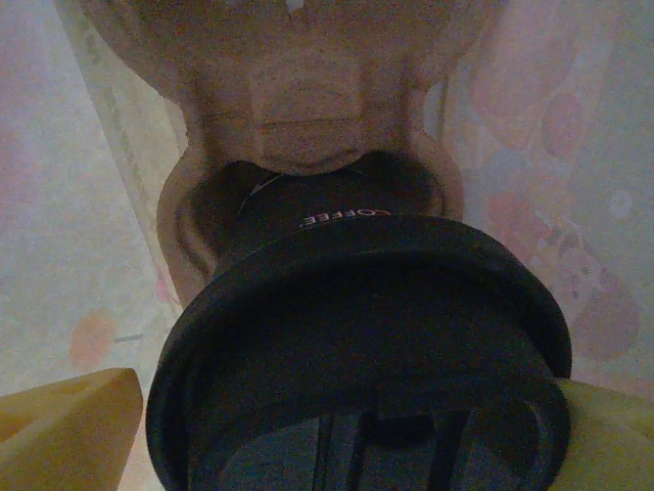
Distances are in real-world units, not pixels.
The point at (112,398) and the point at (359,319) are 5.6 cm apart.
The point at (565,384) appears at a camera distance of 8.1 cm.
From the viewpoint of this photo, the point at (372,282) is 7.4 cm away.
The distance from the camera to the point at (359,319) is 6.9 cm.
